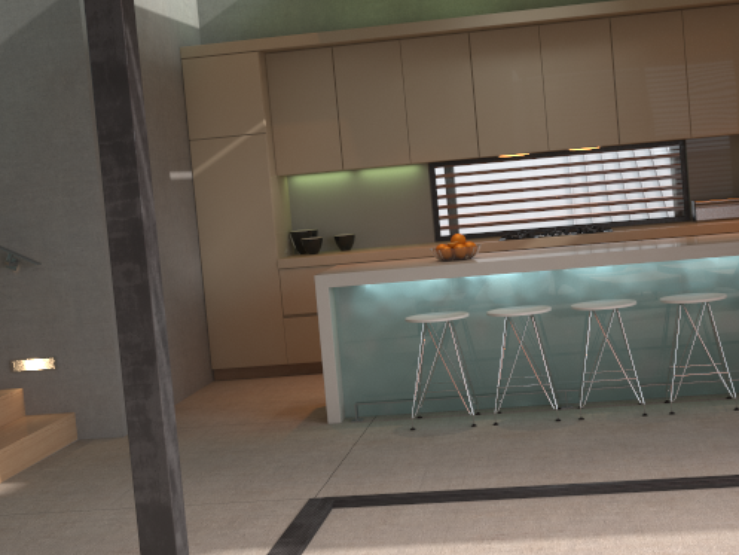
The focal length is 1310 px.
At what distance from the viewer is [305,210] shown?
10552 mm

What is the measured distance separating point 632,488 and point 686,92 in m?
4.68

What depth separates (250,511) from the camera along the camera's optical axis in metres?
5.96

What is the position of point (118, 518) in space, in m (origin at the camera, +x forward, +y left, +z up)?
(6.05, 1.15, -1.10)

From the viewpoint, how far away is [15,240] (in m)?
8.13

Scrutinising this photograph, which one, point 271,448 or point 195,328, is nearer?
point 271,448

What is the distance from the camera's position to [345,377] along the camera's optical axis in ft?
26.5

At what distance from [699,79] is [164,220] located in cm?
403

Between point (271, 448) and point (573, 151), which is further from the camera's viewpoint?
point (573, 151)

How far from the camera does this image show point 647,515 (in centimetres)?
536

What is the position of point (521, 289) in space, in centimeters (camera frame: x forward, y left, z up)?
(786, -91, -7)

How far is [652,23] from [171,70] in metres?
3.56

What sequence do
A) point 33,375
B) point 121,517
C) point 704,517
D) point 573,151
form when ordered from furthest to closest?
1. point 573,151
2. point 33,375
3. point 121,517
4. point 704,517

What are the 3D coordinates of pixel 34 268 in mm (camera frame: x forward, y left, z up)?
(8125, 2064, 56)

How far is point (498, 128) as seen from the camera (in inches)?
389

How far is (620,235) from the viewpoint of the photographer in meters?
9.59

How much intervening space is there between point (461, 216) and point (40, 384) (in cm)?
381

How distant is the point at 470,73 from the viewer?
32.4 ft

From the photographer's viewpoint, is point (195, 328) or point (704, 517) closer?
point (704, 517)

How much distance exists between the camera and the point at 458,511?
570cm

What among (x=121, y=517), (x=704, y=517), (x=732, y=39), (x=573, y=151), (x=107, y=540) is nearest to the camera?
(x=704, y=517)

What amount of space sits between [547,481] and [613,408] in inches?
67.6

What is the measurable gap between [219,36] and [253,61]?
0.80 m
